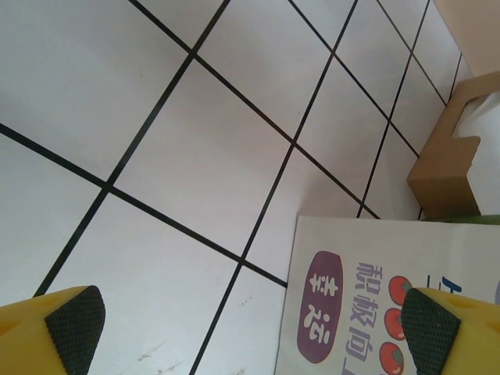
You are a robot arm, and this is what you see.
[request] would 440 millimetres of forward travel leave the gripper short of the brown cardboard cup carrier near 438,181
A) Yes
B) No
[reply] B) No
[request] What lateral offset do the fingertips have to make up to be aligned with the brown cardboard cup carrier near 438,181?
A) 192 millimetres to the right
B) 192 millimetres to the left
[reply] A) 192 millimetres to the right
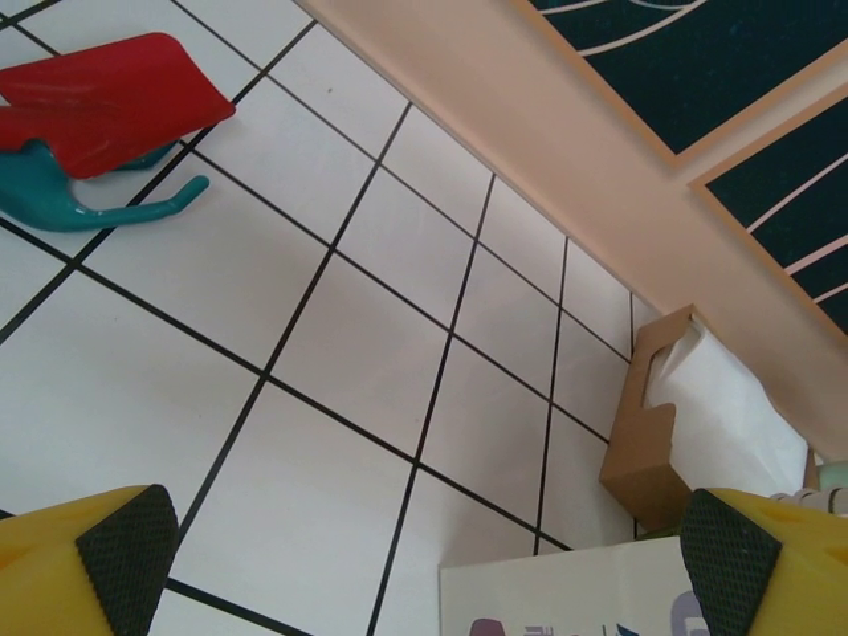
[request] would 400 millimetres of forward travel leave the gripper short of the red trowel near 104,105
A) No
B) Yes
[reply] A) No
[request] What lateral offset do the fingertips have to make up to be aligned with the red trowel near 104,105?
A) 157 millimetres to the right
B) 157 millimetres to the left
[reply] B) 157 millimetres to the left
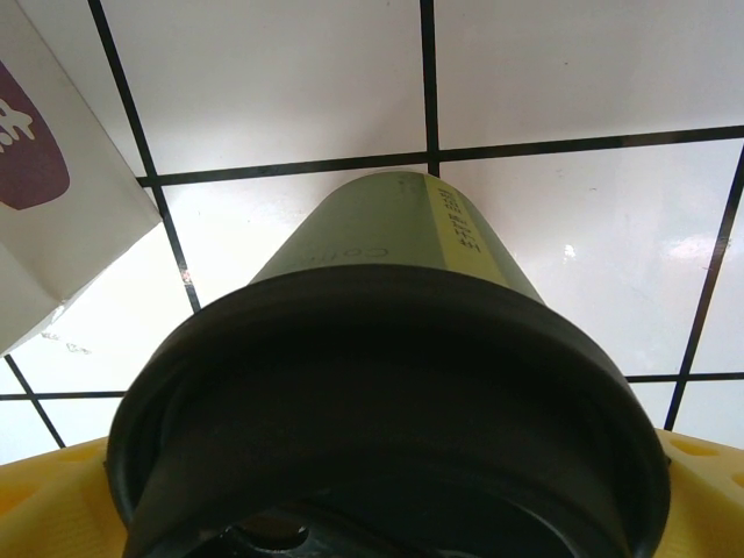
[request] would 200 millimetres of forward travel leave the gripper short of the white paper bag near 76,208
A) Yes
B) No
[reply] B) No
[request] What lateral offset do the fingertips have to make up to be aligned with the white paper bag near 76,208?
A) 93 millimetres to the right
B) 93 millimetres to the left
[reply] B) 93 millimetres to the left
